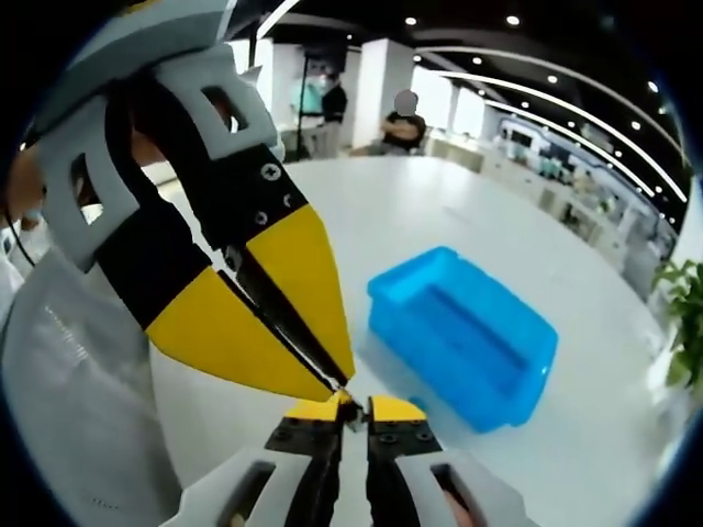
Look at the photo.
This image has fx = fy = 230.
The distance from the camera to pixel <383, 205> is 17.9 inches.
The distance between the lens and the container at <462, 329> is 9.0 inches.
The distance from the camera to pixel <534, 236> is 18.3 inches.
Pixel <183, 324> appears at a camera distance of 1.5 inches.
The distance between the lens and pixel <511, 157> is 127.4 inches.
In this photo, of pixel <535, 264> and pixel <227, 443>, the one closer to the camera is pixel <227, 443>.
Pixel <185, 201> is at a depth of 17.3 inches.
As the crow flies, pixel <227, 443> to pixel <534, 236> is 27.6 inches.
